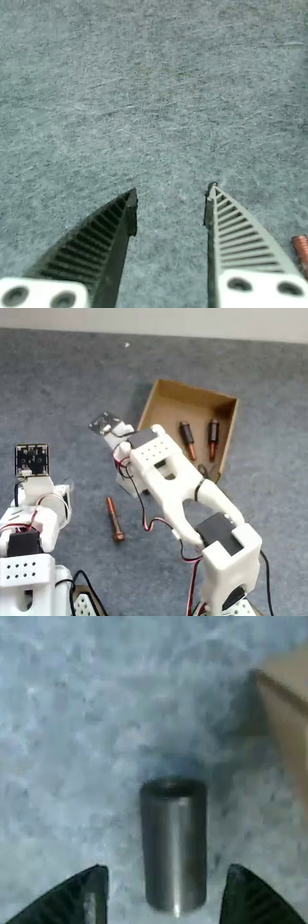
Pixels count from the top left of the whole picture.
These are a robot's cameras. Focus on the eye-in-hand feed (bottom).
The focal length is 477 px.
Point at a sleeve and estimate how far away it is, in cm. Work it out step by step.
Pixel: (172, 844)
Endpoints: (173, 777), (173, 914)
Apparent size = 914 - 777 = 137 px
Real size ~ 3.8 cm
Distance from the camera = focal length * real size / apparent size = 477 * 3.8 / 137 = 13.2 cm
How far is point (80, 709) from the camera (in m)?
0.13
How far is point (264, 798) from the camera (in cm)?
13.5
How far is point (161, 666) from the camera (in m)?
0.12
